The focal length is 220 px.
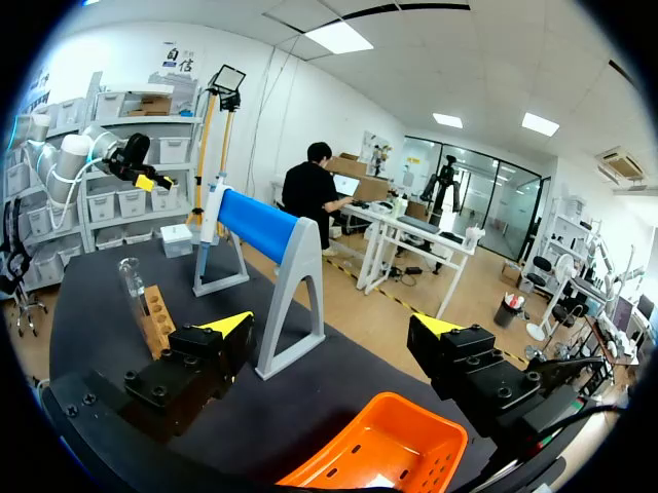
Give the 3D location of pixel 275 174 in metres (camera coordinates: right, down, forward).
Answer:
(-0.821, -0.928, 2.879)

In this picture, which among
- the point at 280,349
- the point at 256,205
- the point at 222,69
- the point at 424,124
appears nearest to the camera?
the point at 256,205

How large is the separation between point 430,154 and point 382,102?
2.118 metres

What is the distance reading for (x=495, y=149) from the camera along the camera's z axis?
3897mm

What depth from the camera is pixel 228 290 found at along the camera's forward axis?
0.509m

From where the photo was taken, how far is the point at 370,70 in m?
2.425

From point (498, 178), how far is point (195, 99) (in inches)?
238.76

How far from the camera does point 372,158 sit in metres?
4.561

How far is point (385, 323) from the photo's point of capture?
164.8 centimetres

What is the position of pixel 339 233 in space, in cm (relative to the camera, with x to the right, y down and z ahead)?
(9.3, -9.5, 322.1)

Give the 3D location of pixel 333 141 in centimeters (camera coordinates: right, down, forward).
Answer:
(0.2, -172.0, 350.5)

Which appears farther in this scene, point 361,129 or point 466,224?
point 466,224

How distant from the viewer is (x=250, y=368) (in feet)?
1.038

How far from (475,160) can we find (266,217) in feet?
19.159

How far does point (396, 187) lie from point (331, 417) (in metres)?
4.303

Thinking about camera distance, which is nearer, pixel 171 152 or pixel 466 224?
pixel 171 152

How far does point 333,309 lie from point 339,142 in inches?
118.77

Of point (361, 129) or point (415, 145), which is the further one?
point (415, 145)

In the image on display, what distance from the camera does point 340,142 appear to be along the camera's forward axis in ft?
11.961

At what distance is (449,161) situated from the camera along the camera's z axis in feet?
8.580

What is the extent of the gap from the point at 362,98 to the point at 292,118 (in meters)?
1.787

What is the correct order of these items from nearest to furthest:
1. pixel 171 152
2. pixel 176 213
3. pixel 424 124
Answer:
pixel 171 152 < pixel 176 213 < pixel 424 124

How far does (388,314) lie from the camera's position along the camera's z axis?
1.756 metres
